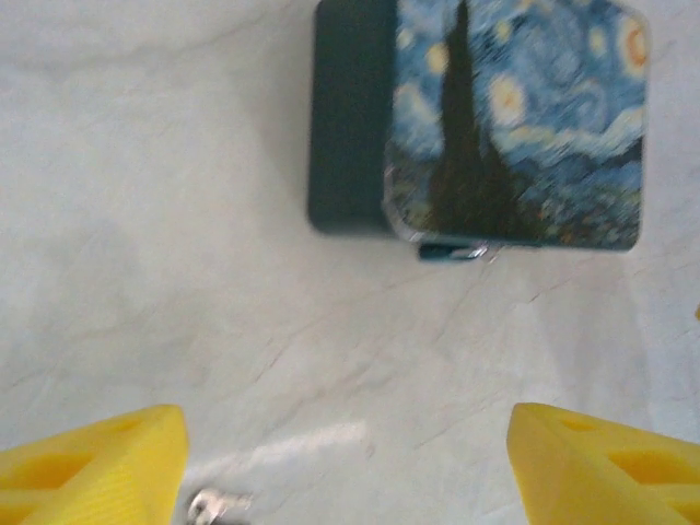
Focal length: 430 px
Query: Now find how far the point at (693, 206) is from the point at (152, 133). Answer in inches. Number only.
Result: 19.6
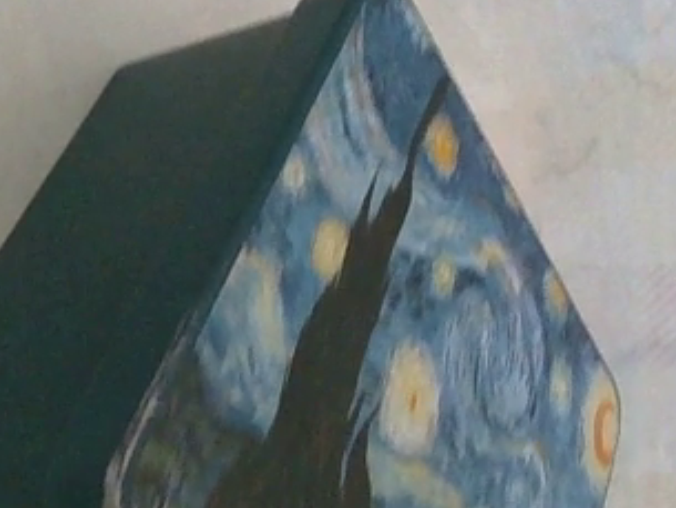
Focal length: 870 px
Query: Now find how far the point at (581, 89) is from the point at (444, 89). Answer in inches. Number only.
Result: 12.3
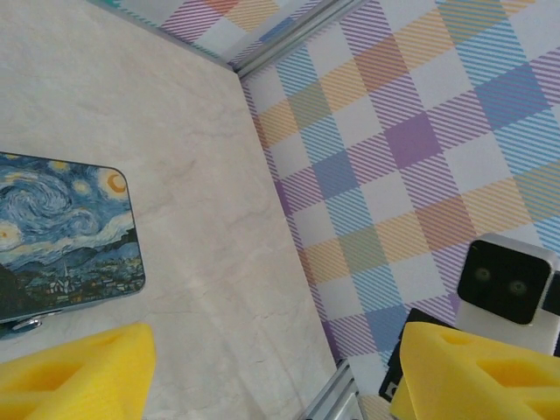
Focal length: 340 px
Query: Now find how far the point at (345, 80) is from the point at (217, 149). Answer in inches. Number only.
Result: 13.1
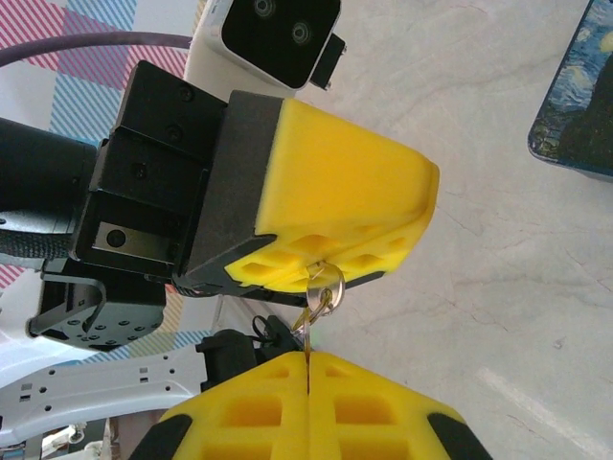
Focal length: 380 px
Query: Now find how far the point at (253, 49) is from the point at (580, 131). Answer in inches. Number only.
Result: 7.5
